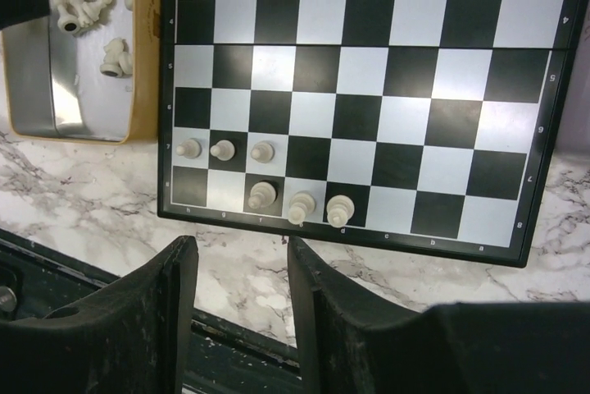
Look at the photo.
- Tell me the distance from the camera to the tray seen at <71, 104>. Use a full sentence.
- Looking through the camera, the tray seen at <71, 104> is about 324 mm away.
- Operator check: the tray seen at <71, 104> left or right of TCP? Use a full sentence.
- Horizontally, the tray seen at <71, 104> is offset from the gripper to the left.
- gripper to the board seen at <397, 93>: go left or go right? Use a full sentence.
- To center on the board, the arm must translate right.
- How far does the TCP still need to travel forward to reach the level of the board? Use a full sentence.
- Ignoring sideways offset, the board is ahead of the fingertips along the gripper's axis by 128 mm.
